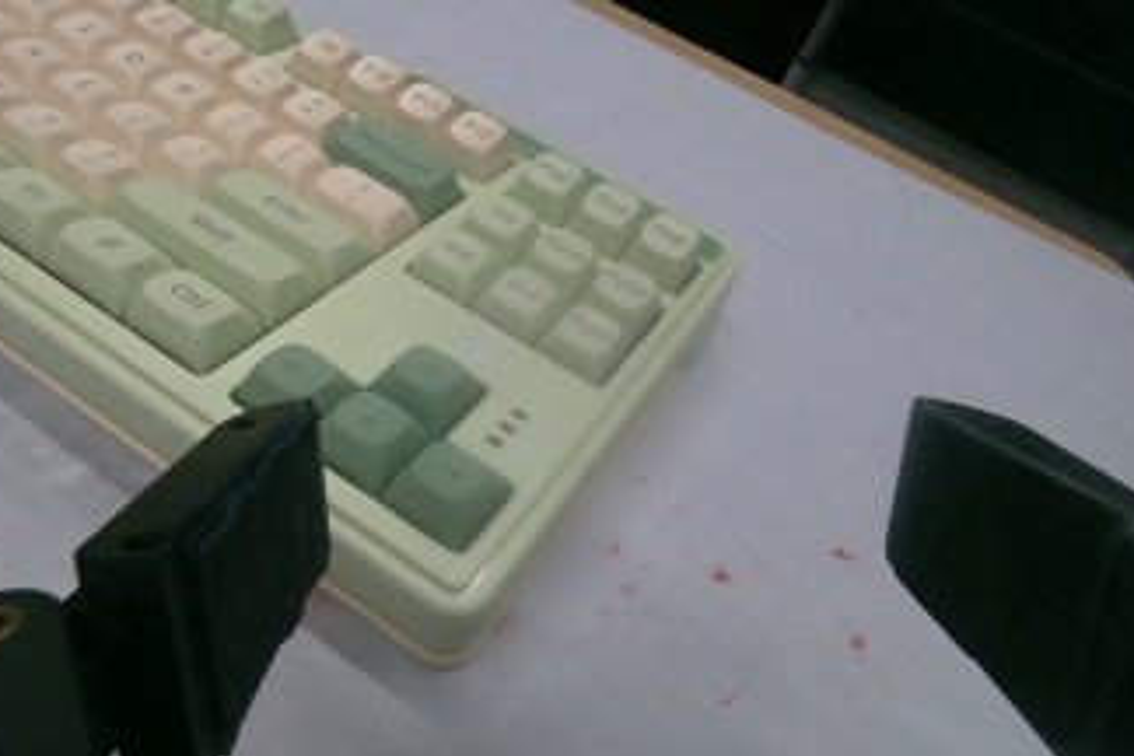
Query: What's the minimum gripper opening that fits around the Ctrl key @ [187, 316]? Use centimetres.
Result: 2.2 cm
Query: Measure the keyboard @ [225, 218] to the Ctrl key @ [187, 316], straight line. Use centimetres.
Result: 3.5 cm
